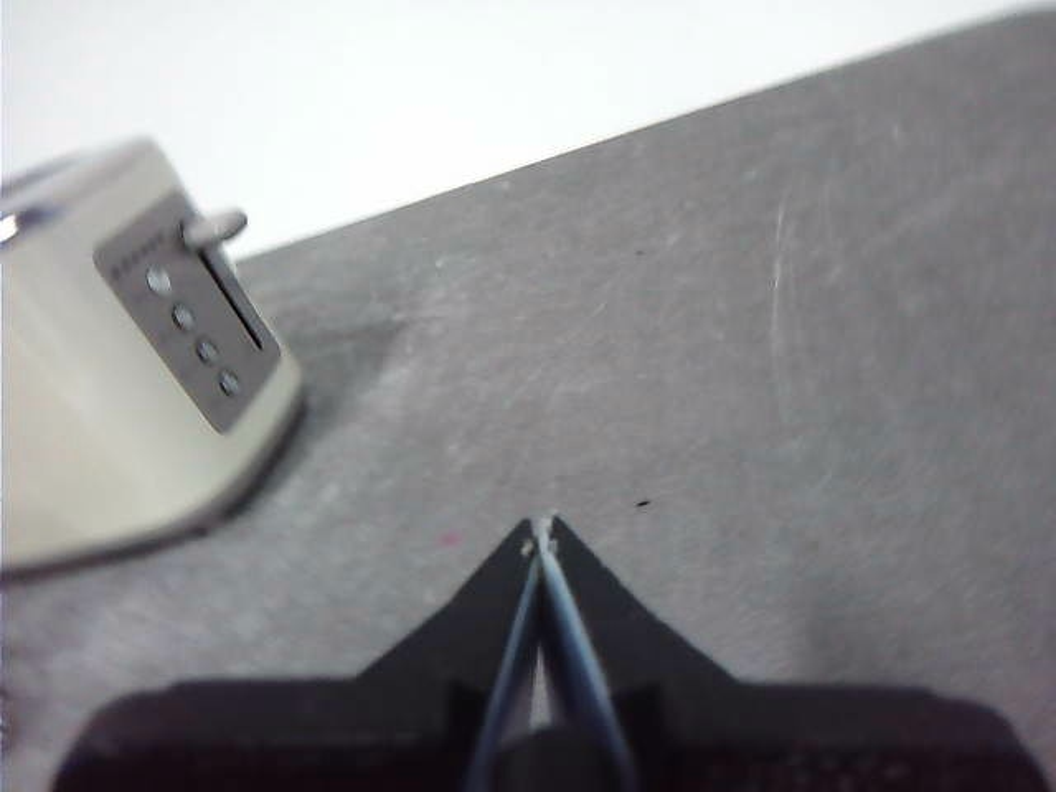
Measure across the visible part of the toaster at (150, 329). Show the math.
Physical size ≈ 20.8 cm
Edge pixels: (150, 142), (150, 538)
Size in pixels = 538 − 142 = 396 px
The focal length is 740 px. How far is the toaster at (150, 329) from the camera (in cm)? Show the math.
Distance from the camera = focal length × physical size / size in pixels = 740 × 20.8 / 396 = 38.9 cm
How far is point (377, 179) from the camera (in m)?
0.77
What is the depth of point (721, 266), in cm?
44.3
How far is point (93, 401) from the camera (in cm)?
34.7
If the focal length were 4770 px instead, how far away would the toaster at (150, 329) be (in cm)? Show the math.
Distance from the camera = focal length × physical size / size in pixels = 4770 × 20.8 / 396 = 250.5 cm
